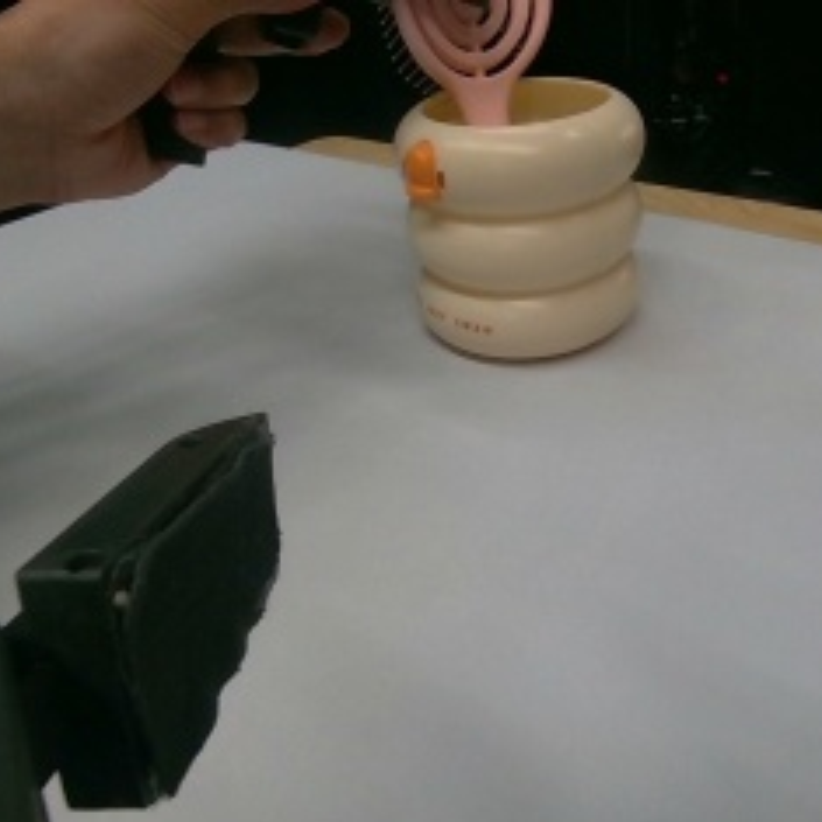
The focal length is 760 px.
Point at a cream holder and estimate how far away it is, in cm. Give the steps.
Location: (526, 201)
Edges: (414, 237), (639, 201)
Span in pixels = sqrt((639 - 414)^2 + (237 - 201)^2) = 228 px
True span: about 9.3 cm
Distance from the camera = focal length * true span / span in pixels = 760 * 9.3 / 228 = 31.0 cm
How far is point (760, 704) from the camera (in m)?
0.190
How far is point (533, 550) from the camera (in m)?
0.239
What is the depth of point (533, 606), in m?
0.221
